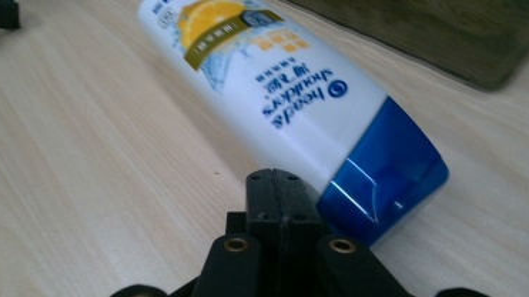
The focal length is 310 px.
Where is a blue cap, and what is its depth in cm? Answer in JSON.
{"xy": [392, 170], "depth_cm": 9.9}
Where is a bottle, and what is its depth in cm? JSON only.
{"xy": [321, 127], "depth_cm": 10.9}
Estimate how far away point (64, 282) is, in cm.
13.6
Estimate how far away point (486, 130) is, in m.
0.13
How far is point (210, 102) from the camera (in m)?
0.14
